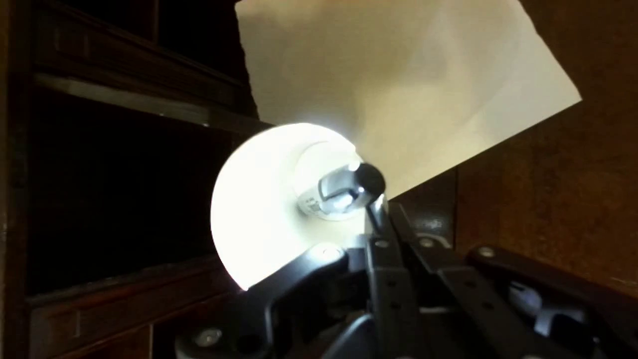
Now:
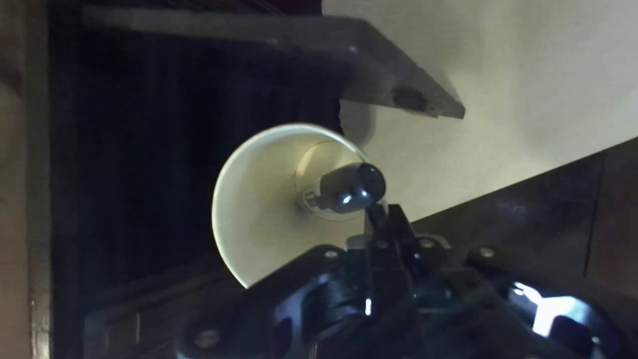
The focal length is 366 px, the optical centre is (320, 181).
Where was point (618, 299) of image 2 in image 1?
on the gripper
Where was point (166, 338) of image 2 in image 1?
[103, 335]
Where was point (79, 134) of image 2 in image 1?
[29, 166]
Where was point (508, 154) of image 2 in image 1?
[391, 172]
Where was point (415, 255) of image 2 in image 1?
on the gripper
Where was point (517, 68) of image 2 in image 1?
[392, 106]
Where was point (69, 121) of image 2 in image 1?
[21, 157]
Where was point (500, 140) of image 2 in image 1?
[384, 162]
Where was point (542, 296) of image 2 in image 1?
moved
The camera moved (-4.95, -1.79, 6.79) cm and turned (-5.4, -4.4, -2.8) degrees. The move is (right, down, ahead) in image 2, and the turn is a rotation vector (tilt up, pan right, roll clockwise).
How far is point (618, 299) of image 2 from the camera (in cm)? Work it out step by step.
Match in image 1: it moves with the camera, so can't triangulate
Depth by eye ≈ 9.6 cm
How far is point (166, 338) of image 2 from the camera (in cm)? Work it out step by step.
Match in image 1: (103, 335)
Lens distortion: small
Without the rotation = (103, 335) rotated by (5.4, 4.4, 2.8) degrees = (140, 281)
Shift in y = 281 - 338 = -57 px
Pixels from centre = 281 - 181 = 100 px
Depth = (focal length × move down - pixels from centre × move ahead) / shift = (366 × (-1.79) - 100 × 6.79) / (-57) = (-655.14 - 679) / (-57) = -1334.14 / (-57) = 23.4 cm
